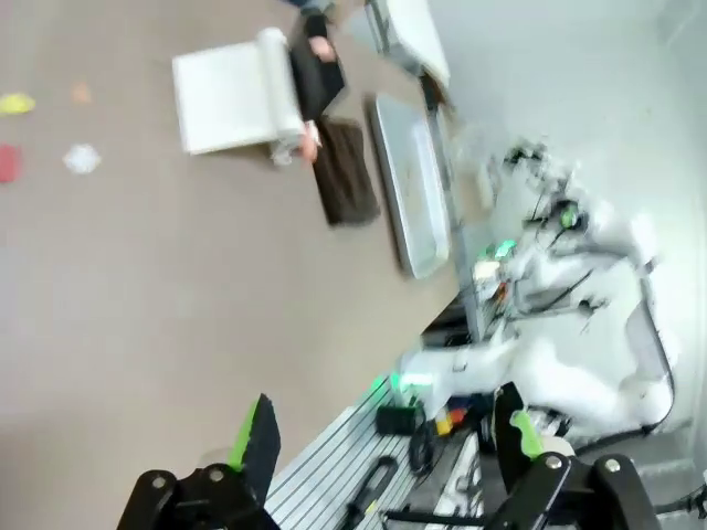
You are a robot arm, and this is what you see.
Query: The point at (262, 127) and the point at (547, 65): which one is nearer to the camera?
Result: point at (262, 127)
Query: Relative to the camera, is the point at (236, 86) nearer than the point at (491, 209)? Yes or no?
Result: Yes.
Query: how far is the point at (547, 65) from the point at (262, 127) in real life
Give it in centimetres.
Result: 389.3
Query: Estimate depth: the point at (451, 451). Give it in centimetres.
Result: 117.7
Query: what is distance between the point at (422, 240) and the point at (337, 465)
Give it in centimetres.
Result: 51.5
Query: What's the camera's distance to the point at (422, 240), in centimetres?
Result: 88.8
